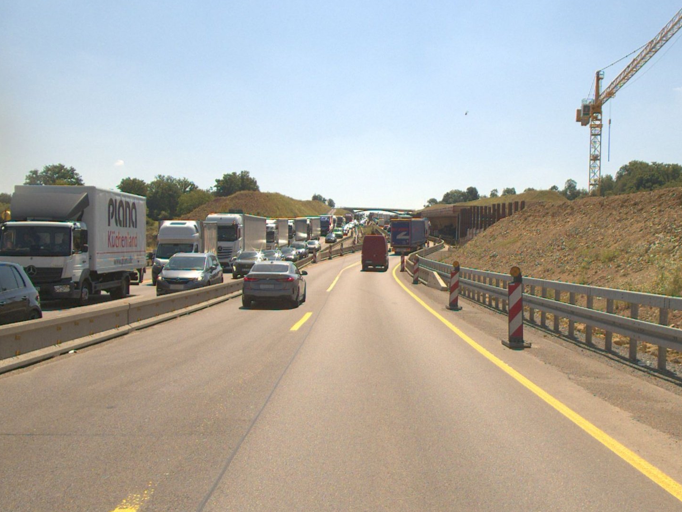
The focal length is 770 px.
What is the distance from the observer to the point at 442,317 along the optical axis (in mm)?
21386

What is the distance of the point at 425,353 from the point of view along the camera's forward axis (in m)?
13.3

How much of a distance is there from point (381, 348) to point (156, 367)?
432 centimetres

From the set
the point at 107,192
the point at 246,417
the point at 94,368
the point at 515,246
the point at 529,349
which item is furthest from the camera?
the point at 515,246

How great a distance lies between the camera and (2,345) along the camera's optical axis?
10.6 metres

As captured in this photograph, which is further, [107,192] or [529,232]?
[529,232]

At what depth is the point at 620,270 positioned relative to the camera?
96.2 ft

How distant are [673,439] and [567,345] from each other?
8.62 meters

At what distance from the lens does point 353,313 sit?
22.7 m

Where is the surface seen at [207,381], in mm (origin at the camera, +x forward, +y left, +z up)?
(10167, 1746, -1563)

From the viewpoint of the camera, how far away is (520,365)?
1203 centimetres

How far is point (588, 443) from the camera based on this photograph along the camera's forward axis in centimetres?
676

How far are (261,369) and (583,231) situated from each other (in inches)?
1353

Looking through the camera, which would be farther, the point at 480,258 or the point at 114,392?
the point at 480,258

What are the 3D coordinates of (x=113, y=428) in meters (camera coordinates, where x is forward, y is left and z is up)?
(7.26, 2.12, -1.53)

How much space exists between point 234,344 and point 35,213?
40.7 feet

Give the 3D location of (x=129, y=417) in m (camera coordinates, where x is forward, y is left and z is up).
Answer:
(7.78, 2.11, -1.54)

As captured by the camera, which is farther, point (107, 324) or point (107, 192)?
point (107, 192)

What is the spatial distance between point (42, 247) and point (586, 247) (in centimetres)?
2552

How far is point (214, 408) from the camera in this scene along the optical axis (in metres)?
8.17

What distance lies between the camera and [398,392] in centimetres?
918

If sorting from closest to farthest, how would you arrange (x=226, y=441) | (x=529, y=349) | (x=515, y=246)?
(x=226, y=441)
(x=529, y=349)
(x=515, y=246)

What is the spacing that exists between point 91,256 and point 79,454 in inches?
779
